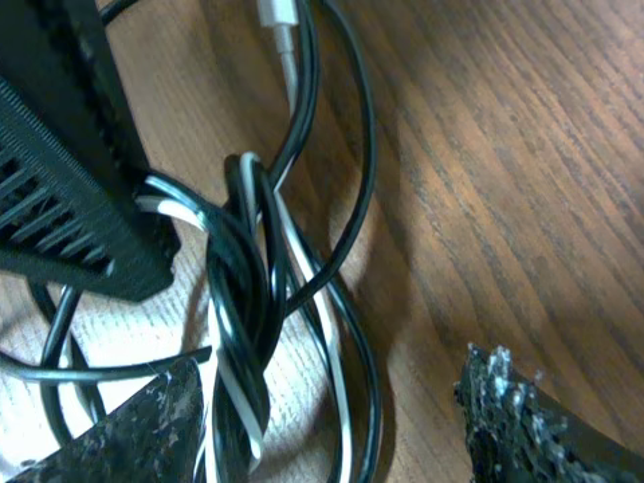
**Depth estimate for the white plug located at (278, 27), please. [centimetres] Just the number.**
18.1

**For the point at (585, 31) and the point at (584, 431), which is farther from the camera?**
point at (585, 31)

**Find the depth of the point at (525, 412). [centimetres] Just the number.**
7.2

**What's the camera's distance to the point at (480, 109)? [centimetres] Just the number.**
16.5

**Please compute the straight-line distance between the white plug located at (278, 27) and the point at (607, 443). [centimetres] Just the number.**
17.8

**Depth comparison between the point at (596, 48) and the point at (607, 443): which is farther?**
point at (596, 48)

**How long would a straight line from the point at (525, 412) to the point at (584, 431) be? [centimetres] Just the number.**
0.9

**How far does the point at (24, 59) lie from the point of view of this shot? [centimetres] Just the number.**
6.8

